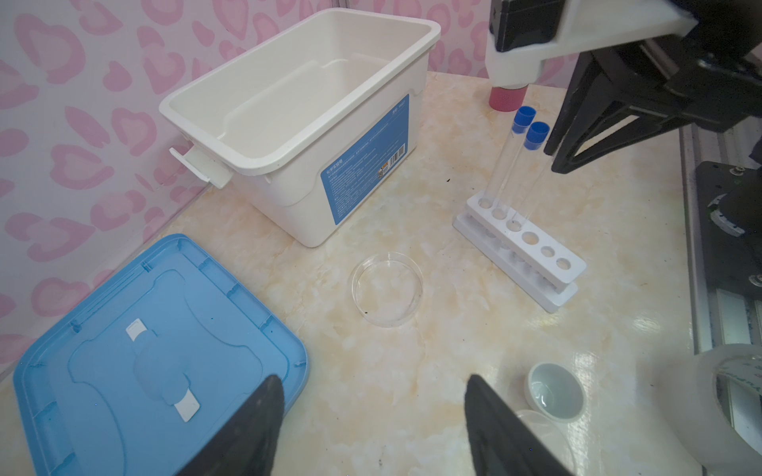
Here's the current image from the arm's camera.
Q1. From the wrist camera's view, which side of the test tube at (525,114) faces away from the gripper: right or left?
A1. right

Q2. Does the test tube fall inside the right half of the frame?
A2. yes

